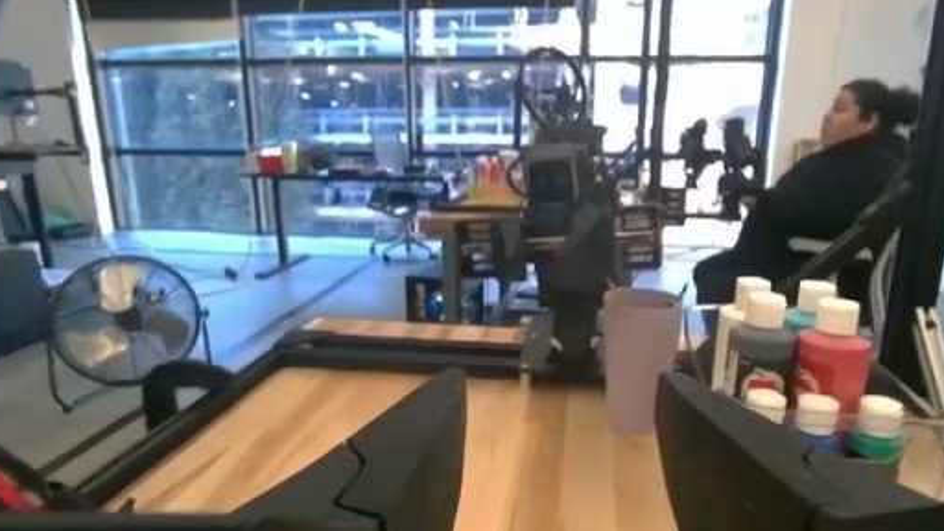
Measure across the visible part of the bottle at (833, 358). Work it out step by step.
Actual span ≈ 7.0 cm
Edge pixels: (831, 394), (837, 298)
Span in the image = √((837 − 831)² + (394 − 298)²) = 96 px
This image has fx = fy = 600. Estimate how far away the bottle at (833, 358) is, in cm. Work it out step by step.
Depth = focal length × actual span / span in the image = 600 × 7.0 / 96 = 43.8 cm
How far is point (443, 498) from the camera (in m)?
0.085
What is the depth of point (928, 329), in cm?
62.6
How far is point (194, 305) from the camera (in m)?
2.778
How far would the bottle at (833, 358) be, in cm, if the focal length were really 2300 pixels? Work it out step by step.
Depth = focal length × actual span / span in the image = 2300 × 7.0 / 96 = 167.7 cm
